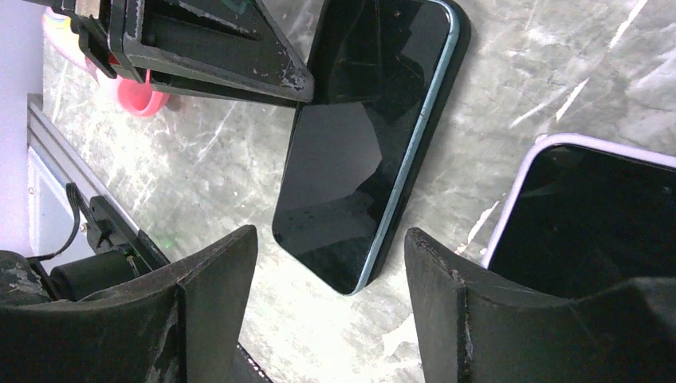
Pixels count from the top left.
Operator: does the phone at [391, 43] fall within 2 inches of gripper tips
[A] No
[B] Yes
Robot: A
